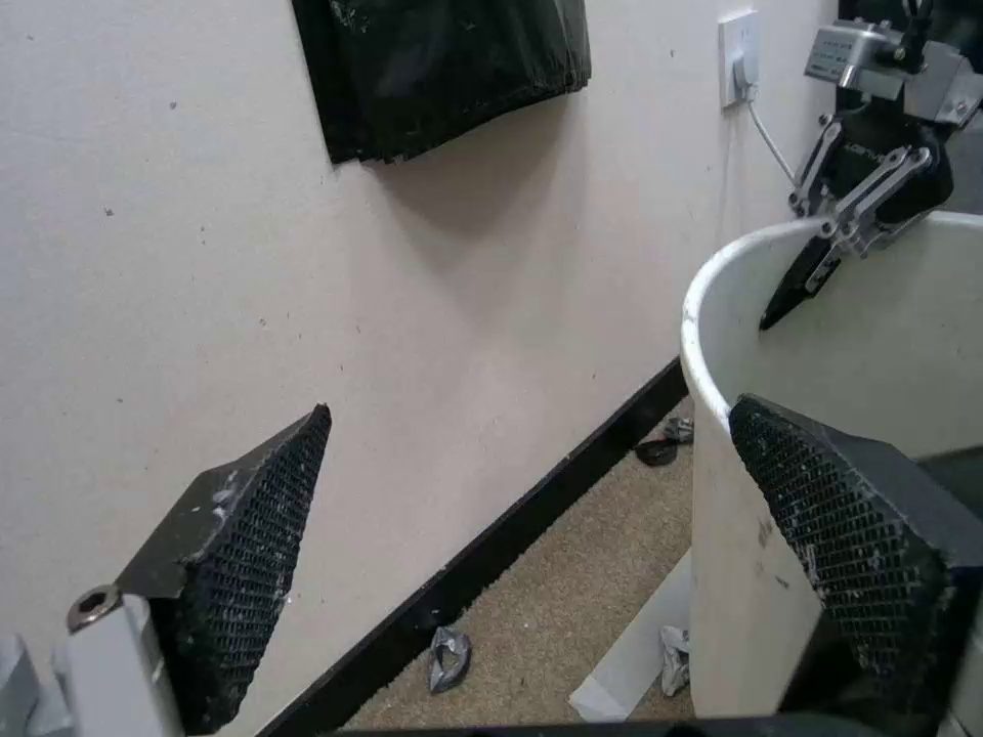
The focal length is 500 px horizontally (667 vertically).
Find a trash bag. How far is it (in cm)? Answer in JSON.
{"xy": [408, 73], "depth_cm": 41.0}
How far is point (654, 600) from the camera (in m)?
0.549
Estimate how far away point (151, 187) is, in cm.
36.4
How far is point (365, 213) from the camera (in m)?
0.461
